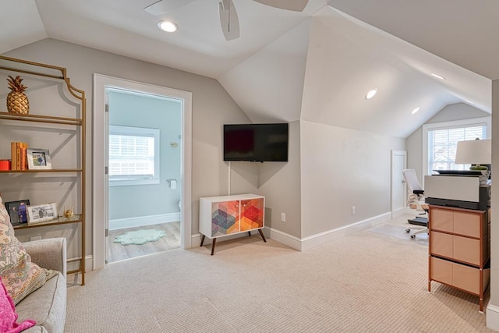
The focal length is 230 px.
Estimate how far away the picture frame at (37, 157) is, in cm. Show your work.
Endpoints: (27, 159), (50, 159)
Real size ≈ 23.0 cm
Size in the image = 50 − 27 = 23 px
Depth = focal length × real size / size in the image = 230 × 23.0 / 23 = 230.0 cm
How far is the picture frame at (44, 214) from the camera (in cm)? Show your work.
Endpoints: (27, 215), (57, 211)
Real size ≈ 30.0 cm
Size in the image = √((57 − 27)² + (215 − 211)²) = 30 px
Depth = focal length × real size / size in the image = 230 × 30.0 / 30 = 230.0 cm
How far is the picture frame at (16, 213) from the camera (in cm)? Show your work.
Endpoints: (17, 200), (17, 224)
Real size ≈ 22.7 cm
Size in the image = 224 − 200 = 24 px
Depth = focal length × real size / size in the image = 230 × 22.7 / 24 = 217.5 cm
